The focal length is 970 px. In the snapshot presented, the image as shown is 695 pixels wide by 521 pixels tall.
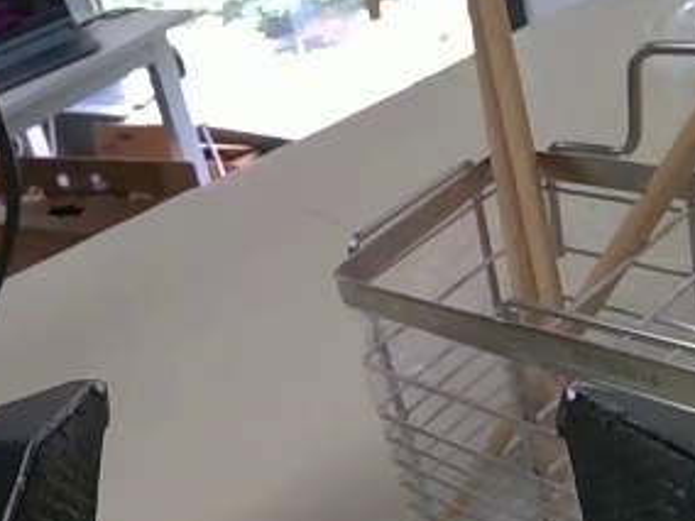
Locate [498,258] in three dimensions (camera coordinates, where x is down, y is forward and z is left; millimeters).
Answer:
(0, 352, -51)

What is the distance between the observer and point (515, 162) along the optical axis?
1.113ft

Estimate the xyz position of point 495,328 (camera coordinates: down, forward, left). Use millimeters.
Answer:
(18, 257, -37)

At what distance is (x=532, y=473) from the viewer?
285 millimetres

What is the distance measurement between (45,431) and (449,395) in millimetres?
244

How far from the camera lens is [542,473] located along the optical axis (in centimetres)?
28.5

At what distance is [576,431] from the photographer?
103mm

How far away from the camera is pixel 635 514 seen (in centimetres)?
8.8

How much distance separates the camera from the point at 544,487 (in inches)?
11.47

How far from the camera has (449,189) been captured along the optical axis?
13.01 inches

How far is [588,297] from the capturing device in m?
0.30

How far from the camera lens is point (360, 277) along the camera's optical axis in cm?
30.6

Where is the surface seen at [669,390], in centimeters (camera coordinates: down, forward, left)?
(3.0, 22.8, -7.1)
